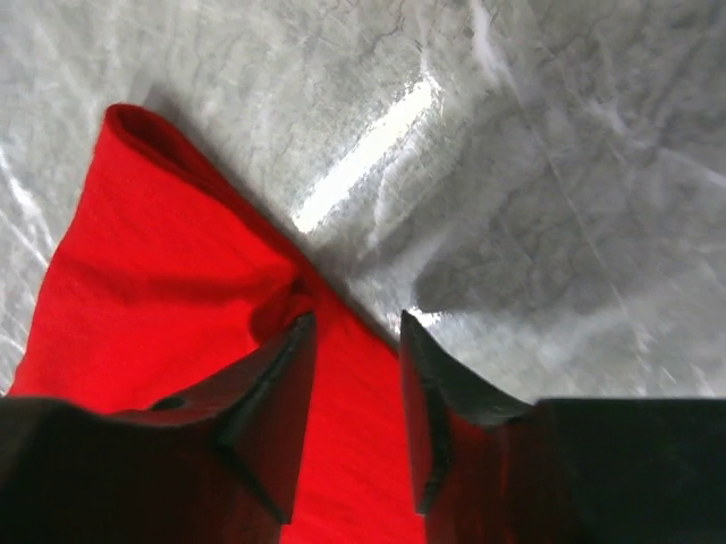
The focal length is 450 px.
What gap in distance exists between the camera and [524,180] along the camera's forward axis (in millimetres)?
118

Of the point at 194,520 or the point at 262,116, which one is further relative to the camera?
the point at 262,116

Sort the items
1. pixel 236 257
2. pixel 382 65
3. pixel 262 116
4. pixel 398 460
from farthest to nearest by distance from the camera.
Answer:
pixel 398 460
pixel 236 257
pixel 262 116
pixel 382 65

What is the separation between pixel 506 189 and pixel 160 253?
13.6cm

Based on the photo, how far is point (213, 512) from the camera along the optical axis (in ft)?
0.216

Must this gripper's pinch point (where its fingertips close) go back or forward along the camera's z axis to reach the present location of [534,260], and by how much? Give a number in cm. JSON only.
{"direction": "back", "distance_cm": 2.1}

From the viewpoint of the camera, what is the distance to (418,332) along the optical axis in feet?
0.407

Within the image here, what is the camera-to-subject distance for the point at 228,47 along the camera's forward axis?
13.1 cm

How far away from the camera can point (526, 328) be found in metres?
0.140

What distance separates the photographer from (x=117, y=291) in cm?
19.9

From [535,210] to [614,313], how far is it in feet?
0.127

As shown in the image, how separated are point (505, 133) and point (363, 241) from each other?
0.056 m

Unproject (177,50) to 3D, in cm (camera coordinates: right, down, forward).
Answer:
(-6.1, -6.8, 13.8)

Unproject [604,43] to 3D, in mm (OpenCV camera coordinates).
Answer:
(51, -50, 97)

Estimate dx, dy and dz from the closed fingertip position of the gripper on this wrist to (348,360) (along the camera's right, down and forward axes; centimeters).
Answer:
(-0.4, 1.8, 2.7)

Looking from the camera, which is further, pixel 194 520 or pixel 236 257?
pixel 236 257

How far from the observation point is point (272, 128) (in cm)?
13.9

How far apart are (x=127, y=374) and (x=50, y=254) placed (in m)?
0.072

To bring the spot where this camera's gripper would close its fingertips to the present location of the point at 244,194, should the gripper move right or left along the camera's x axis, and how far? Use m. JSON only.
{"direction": "left", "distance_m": 0.039}

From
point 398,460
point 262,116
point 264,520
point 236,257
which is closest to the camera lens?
point 264,520

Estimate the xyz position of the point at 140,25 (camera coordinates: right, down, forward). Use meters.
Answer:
(-0.073, -0.077, 0.138)

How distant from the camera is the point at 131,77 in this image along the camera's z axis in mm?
149

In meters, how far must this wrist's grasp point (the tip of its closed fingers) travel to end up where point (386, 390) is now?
0.043

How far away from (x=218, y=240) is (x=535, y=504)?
150 millimetres

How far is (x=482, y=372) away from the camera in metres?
0.156

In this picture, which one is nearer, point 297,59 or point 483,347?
point 297,59

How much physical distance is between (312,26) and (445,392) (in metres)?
0.100
